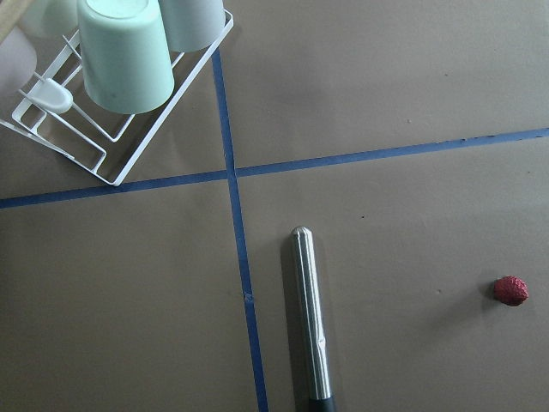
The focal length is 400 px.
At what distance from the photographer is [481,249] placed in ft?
1.43

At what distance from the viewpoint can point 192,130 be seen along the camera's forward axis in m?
0.43

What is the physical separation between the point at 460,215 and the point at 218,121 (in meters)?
0.28

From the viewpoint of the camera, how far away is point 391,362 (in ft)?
1.38

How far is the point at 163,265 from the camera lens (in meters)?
0.42

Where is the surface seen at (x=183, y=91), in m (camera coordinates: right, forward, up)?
(-0.100, 0.435, 0.127)

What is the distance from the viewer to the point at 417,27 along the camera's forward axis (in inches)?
18.02

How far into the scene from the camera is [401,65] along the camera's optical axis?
452mm

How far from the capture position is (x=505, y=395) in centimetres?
42.3

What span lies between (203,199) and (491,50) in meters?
0.37

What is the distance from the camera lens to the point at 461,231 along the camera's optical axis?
438mm

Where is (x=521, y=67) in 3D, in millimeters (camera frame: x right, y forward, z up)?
(285, 460, 163)

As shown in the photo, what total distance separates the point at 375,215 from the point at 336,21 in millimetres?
225

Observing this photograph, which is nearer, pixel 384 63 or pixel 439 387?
pixel 439 387

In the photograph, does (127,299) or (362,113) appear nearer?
(127,299)

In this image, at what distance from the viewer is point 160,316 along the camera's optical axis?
16.24 inches

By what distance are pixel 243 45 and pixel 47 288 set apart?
33.2 cm

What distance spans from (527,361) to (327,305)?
0.23m

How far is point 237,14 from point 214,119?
0.12m

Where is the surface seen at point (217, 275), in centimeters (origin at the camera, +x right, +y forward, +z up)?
(-6.0, 41.9, -7.1)

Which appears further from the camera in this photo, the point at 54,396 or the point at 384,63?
the point at 384,63
